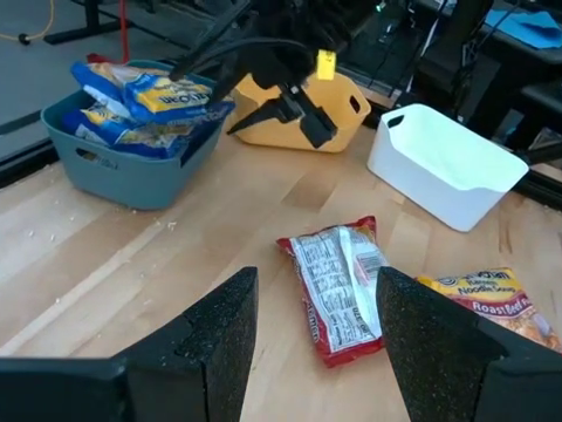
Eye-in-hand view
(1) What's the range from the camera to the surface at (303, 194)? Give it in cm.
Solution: ~51.8 centimetres
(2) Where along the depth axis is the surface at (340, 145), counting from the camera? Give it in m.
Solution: ~0.601 metres
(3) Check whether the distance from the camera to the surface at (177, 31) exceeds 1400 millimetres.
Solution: yep
